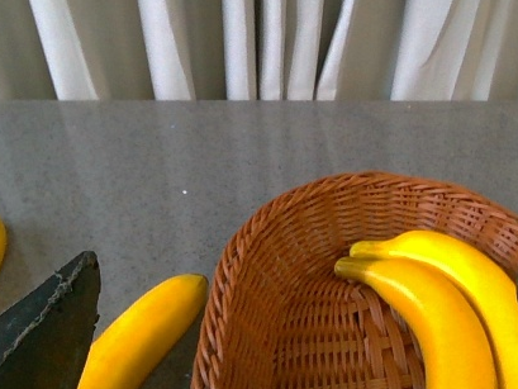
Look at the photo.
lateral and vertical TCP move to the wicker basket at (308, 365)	1.8 centimeters to the right, then 21.2 centimeters down
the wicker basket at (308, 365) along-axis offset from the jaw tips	13.9 centimeters
